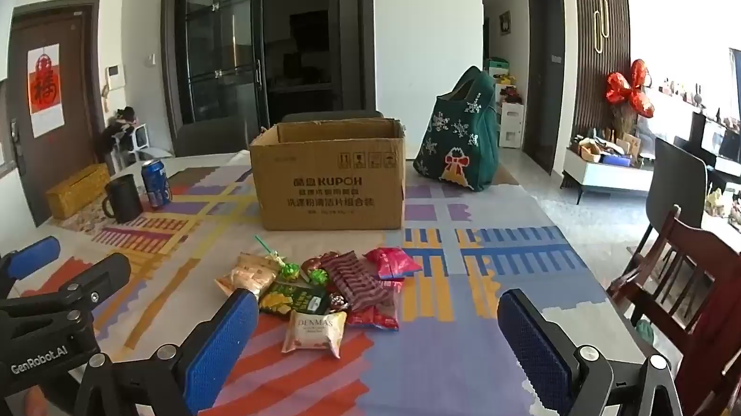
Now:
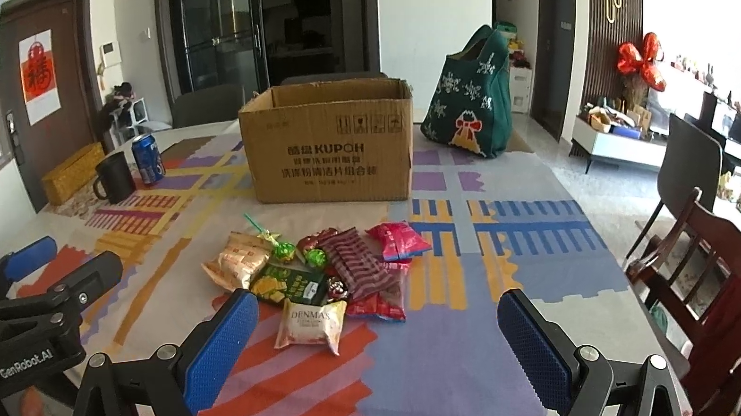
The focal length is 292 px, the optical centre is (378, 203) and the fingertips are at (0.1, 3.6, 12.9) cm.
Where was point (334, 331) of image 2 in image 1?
[336, 337]
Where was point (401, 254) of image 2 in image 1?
[395, 274]
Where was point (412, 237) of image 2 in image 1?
[405, 259]
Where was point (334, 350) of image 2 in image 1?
[336, 353]
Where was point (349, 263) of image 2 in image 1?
[349, 280]
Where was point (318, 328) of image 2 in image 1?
[322, 334]
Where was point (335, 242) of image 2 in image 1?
[336, 263]
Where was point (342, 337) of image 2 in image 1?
[342, 344]
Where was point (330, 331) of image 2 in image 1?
[333, 337]
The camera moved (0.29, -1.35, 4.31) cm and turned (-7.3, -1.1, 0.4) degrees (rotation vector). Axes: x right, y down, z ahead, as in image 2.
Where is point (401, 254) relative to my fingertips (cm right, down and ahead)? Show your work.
Same point in image 1: (395, 274)
Lens distortion: small
Corrected for the turn = (395, 274) rotated by (7.3, 1.1, -0.4) degrees = (401, 236)
Parallax in y = 236 − 254 = -18 px
Pixels from centre = 236 − 203 = 33 px
Depth = (focal length × move down − pixels from centre × move ahead) / parallax = (292 × (-1.35) − 33 × 4.31) / (-18) = (-394.2 − 142.23) / (-18) = -536.43 / (-18) = 29.8 cm
Right of the camera = (x − centre x) × depth / focal length = (401 − 378) × 29.8 / 292 = 2.3 cm
Down from the camera = (y − centre y) × depth / focal length = (254 − 203) × 29.8 / 292 = 5.2 cm
Offset = (right, down, depth) − fingertips = (2.3, 5.2, 29.8) − (0.1, 3.6, 12.9) = (2.2, 1.6, 16.9) cm
Between the fingers? no
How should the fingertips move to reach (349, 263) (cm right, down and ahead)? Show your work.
Same point in image 1: (349, 280)
Lens distortion: too large to triangulate
Depth ≈ 28.7 cm
Right of the camera = (x − centre x) × depth / focal length = (349 − 378) × 28.7 / 292 = -2.9 cm
Down from the camera = (y − centre y) × depth / focal length = (263 − 203) × 28.7 / 292 = 5.9 cm
Offset = (right, down, depth) − fingertips = (-2.9, 5.9, 28.7) − (0.1, 3.6, 12.9) = (-3.0, 2.3, 15.8) cm
Between the fingers? no
